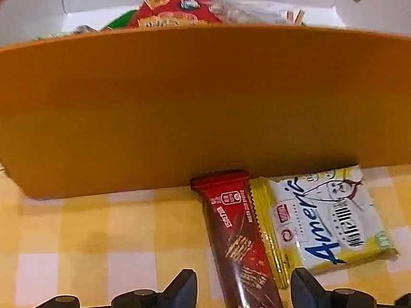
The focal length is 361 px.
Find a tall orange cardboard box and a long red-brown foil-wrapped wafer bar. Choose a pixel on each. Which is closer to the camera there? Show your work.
Tall orange cardboard box: at (204, 101), depth ≈ 15.8 cm
Long red-brown foil-wrapped wafer bar: at (247, 279), depth ≈ 18.2 cm
Compare the depths: 15.8 < 18.2
Closer: tall orange cardboard box
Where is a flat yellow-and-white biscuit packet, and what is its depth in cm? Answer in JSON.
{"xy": [326, 221], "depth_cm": 20.8}
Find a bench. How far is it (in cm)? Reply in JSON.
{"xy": [1, 255], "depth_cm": 17.6}
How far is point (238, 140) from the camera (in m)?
0.189
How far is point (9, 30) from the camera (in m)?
0.160
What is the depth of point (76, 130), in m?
0.155
